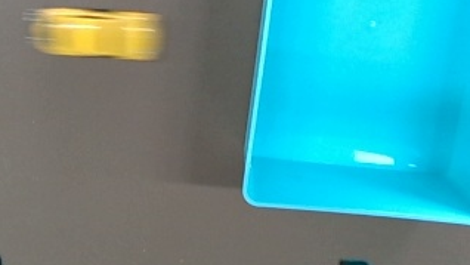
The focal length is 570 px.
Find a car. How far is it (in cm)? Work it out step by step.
Pixel: (96, 34)
Endpoints: (28, 30), (164, 37)
Size in the image = √((164 − 28)² + (37 − 30)²) = 136 px
Actual size ≈ 13.6 cm
Distance from the camera = focal length × actual size / size in the image = 570 × 13.6 / 136 = 57.0 cm
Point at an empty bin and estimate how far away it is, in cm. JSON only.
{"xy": [410, 25], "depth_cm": 58.0}
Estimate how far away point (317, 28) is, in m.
0.58
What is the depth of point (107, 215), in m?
0.61
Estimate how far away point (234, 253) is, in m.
0.62
